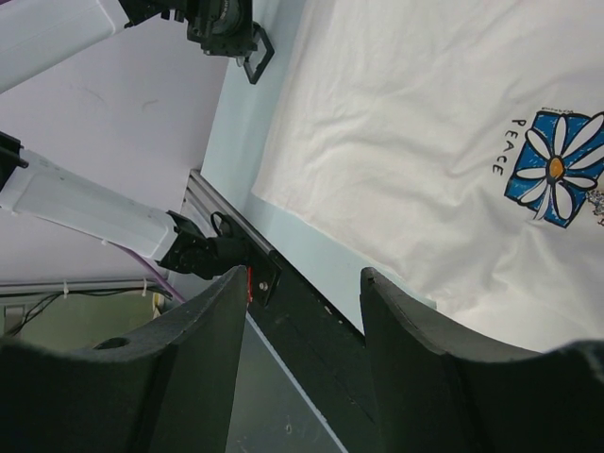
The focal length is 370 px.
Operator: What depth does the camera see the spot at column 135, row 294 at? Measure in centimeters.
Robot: Around 90.7 cm
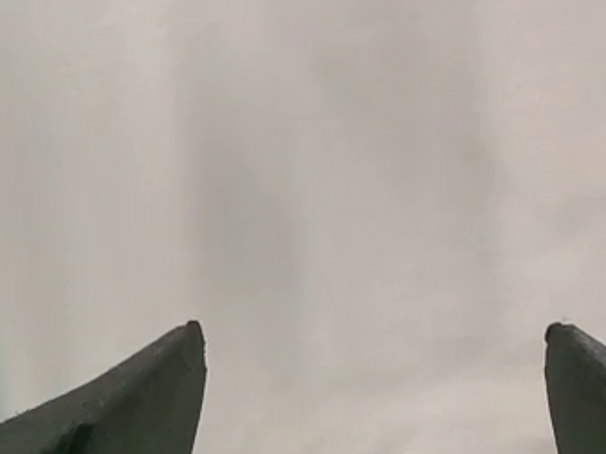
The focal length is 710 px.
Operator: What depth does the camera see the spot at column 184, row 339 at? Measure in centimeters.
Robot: Around 13.8 cm
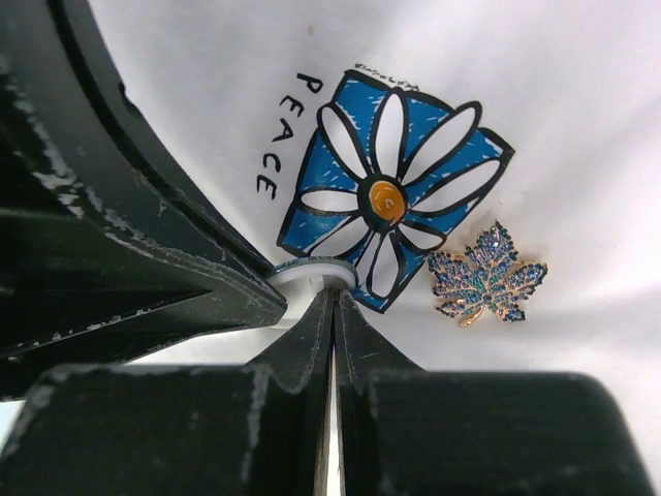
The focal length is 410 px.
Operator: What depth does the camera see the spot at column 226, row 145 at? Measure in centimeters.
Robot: Around 15.8 cm
